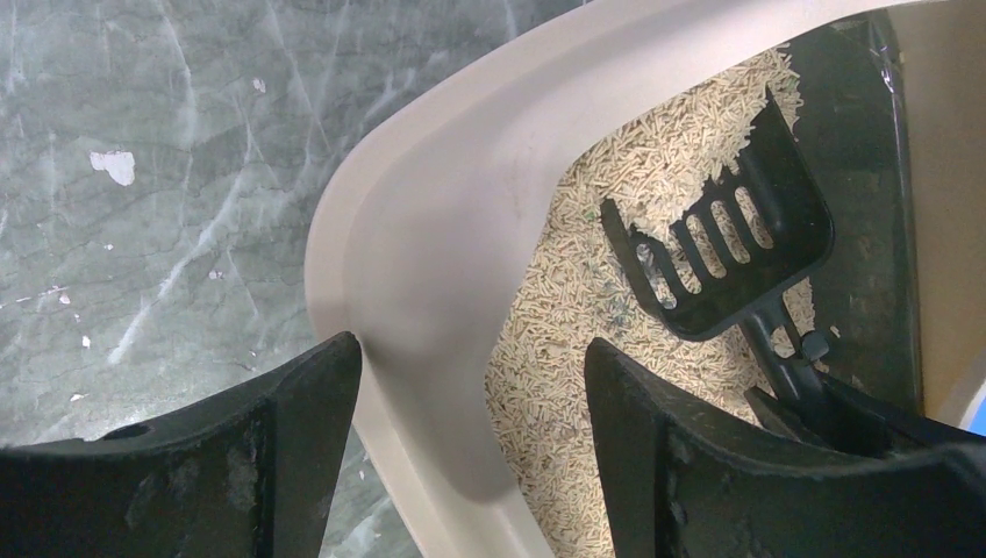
Distance from the claw tips to the black slotted scoop at pixel (x=737, y=299) is estimated at 5.9 in.
Straight-line range from the fingertips to the litter box at pixel (x=522, y=107): 2.6 in.
